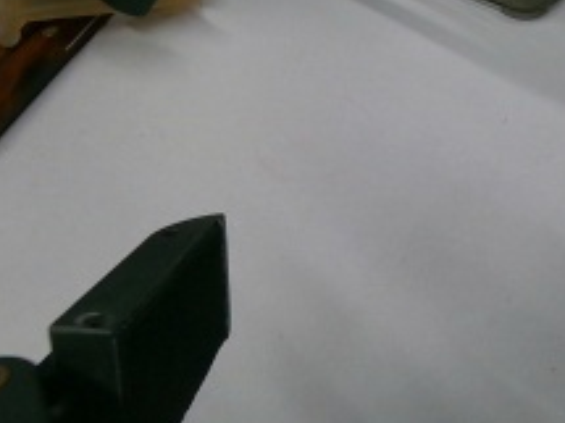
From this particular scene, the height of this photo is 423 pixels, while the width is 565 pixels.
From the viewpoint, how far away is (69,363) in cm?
6.6

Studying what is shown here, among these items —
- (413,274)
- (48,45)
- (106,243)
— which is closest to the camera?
(413,274)

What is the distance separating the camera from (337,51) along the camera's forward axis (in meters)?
0.211

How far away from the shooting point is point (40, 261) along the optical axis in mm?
177

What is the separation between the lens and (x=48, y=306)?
0.546 feet

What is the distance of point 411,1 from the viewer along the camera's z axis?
221mm

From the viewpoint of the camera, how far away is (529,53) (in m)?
0.189

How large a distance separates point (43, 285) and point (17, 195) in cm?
4.0

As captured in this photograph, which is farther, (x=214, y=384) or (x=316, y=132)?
(x=316, y=132)

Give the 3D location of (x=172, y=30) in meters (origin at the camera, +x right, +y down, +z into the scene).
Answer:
(-0.043, -0.074, 0.241)

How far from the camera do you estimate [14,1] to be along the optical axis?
0.230 meters

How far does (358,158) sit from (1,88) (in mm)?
132

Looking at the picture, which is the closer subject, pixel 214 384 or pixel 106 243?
pixel 214 384

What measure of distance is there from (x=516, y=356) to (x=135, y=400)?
92 millimetres

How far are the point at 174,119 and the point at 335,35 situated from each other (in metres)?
0.068

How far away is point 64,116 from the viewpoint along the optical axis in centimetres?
21.9

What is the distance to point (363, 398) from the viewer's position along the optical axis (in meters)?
0.129

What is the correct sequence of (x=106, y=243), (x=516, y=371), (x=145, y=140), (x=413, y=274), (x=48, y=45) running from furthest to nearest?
(x=48, y=45) > (x=145, y=140) > (x=106, y=243) > (x=413, y=274) > (x=516, y=371)

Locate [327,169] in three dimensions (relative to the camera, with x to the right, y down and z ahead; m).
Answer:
(0.014, -0.013, 0.175)

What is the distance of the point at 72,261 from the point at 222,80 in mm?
82

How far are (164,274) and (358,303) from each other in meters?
0.079

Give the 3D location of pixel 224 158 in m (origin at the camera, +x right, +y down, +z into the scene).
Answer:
(-0.017, -0.017, 0.187)

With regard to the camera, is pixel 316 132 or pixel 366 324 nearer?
pixel 366 324
